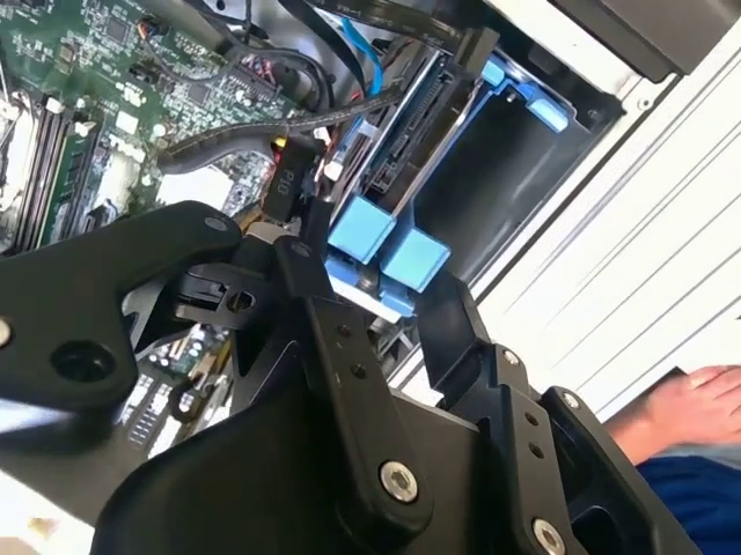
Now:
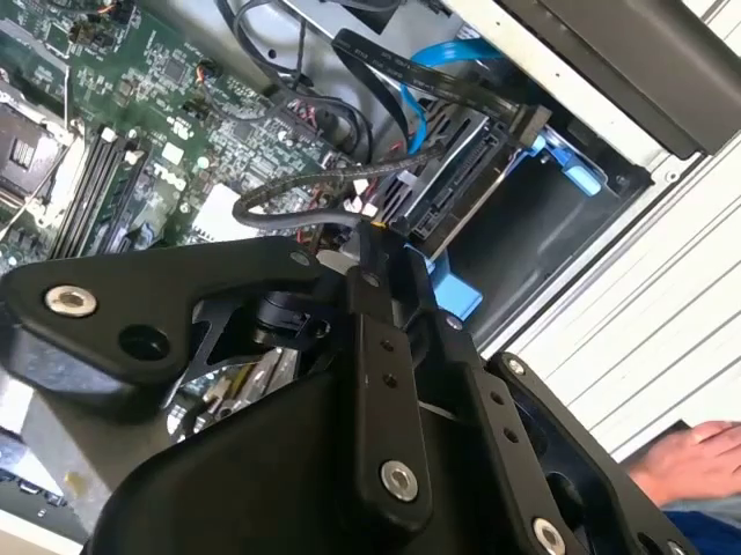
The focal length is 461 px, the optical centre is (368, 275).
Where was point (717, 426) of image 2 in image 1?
[713, 370]
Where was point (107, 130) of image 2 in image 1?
[51, 100]
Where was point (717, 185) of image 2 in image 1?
[708, 119]
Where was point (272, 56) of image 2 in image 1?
[221, 7]
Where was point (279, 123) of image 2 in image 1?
[235, 81]
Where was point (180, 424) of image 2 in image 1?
[167, 403]
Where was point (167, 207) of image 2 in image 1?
[128, 181]
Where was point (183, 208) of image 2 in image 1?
[145, 181]
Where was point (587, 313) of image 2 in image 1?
[576, 265]
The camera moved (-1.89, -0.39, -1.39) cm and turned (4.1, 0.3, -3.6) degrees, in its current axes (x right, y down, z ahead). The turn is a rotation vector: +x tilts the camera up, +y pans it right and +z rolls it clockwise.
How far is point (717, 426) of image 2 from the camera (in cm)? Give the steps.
Same point in image 1: (713, 370)
Lens distortion: small
Without the rotation = (713, 370) rotated by (-4.1, -0.3, 3.6) degrees = (708, 426)
Shift in x = 708 - 717 = -9 px, too small to triangulate
Depth by eye ≈ 55.8 cm
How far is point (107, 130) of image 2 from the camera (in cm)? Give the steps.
Same point in image 1: (51, 100)
Lens distortion: small
Without the rotation = (51, 100) rotated by (-4.1, -0.3, 3.6) degrees = (66, 117)
Shift in x = 66 - 107 = -41 px
Pixels from centre = 66 - 368 = -302 px
Depth = (focal length × move right - pixels from centre × move ahead) / shift = (461 × (-1.89) - (-302) × (-1.39)) / (-41) = (-871.29 - 419.78) / (-41) = -1291.07 / (-41) = 31.5 cm
